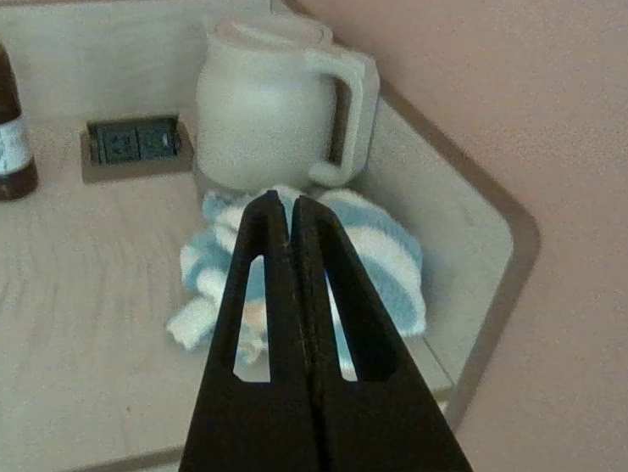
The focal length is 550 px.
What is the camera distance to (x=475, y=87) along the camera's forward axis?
39.1cm

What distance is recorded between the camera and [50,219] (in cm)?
54.8

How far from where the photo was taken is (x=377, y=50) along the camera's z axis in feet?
1.643

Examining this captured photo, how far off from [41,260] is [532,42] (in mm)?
446

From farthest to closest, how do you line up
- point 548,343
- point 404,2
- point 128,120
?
point 128,120 → point 404,2 → point 548,343

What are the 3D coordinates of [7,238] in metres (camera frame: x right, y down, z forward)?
(-0.310, 0.002, 0.518)

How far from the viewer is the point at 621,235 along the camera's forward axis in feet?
1.016

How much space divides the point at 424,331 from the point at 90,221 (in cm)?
35.1

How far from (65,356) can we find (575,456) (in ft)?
1.224

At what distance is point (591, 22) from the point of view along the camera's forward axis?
0.304 meters

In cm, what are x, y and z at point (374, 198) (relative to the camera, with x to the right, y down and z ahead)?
(5.3, -3.4, 50.3)

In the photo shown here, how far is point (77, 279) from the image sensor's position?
48.6 cm

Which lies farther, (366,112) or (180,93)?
(180,93)

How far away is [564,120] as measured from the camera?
1.080 ft

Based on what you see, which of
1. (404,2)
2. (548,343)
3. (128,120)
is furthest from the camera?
(128,120)

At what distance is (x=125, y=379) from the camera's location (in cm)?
41.0

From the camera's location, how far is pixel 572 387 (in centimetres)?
35.8

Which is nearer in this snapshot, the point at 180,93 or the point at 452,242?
the point at 452,242

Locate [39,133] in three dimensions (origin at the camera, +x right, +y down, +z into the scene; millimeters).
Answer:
(-355, -132, 668)

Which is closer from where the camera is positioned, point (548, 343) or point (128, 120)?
point (548, 343)

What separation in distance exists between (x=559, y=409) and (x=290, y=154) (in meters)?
0.292

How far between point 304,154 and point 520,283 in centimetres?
22.4

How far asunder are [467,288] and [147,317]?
0.261 m
